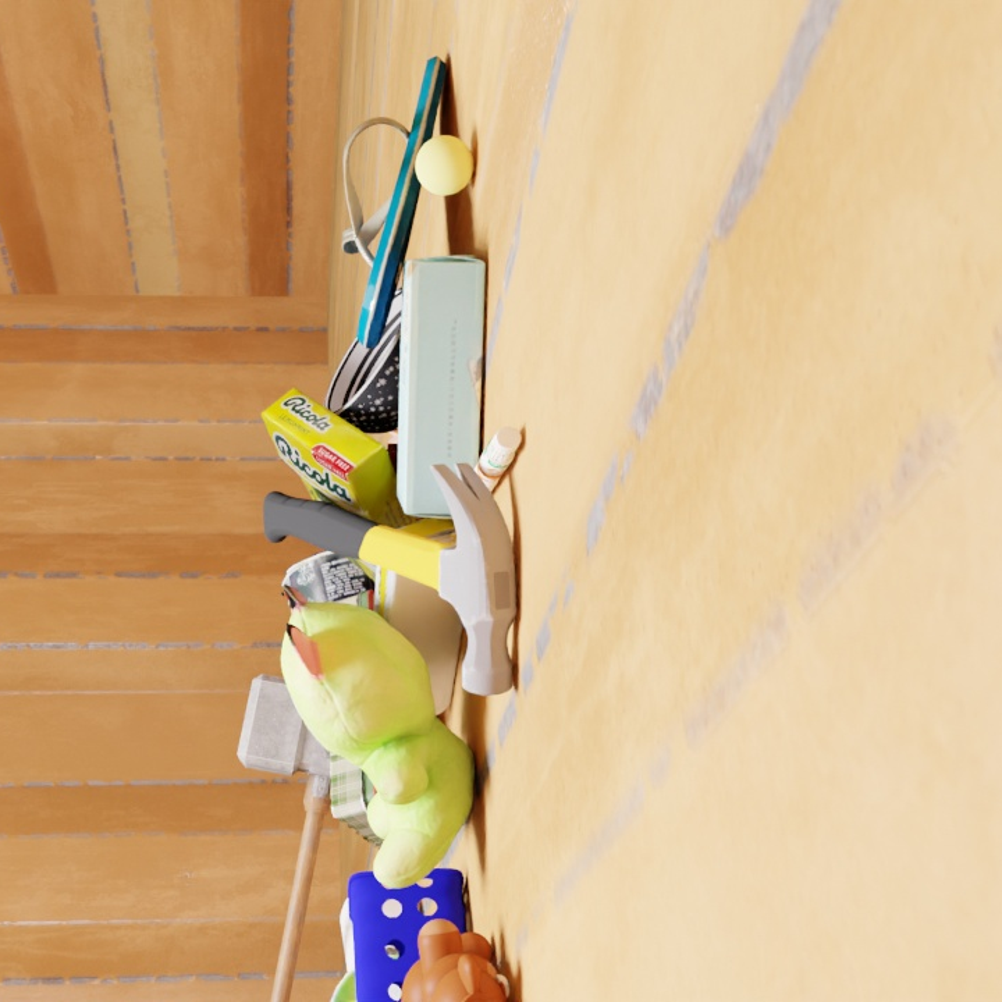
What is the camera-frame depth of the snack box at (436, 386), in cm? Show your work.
Opposite edges: (444, 255), (438, 517)
Actual span across the line of sight ≈ 17.8 cm
Span in the image = √((444 - 438)² + (517 - 255)²) = 262 px
Focal length ≈ 1280 px
Distance = focal length × actual span / span in the image = 1280 × 17.8 / 262 = 87.0 cm
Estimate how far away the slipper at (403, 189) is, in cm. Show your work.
Opposite edges: (440, 57), (365, 345)
Actual span across the line of sight ≈ 22.8 cm
Span in the image = √((440 - 365)² + (345 - 57)²) = 298 px
Distance = focal length × actual span / span in the image = 1280 × 22.8 / 298 = 97.9 cm
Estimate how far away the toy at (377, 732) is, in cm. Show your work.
Opposite edges: (296, 597), (427, 874)
Actual span across the line of sight ≈ 20.9 cm
Span in the image = √((427 - 296)² + (874 - 597)²) = 306 px
Distance = focal length × actual span / span in the image = 1280 × 20.9 / 306 = 87.4 cm
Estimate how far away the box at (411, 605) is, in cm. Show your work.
Opposite edges: (422, 519), (438, 714)
Actual span across the line of sight ≈ 14.4 cm
Span in the image = √((438 - 422)² + (714 - 519)²) = 196 px
Distance = focal length × actual span / span in the image = 1280 × 14.4 / 196 = 94.0 cm
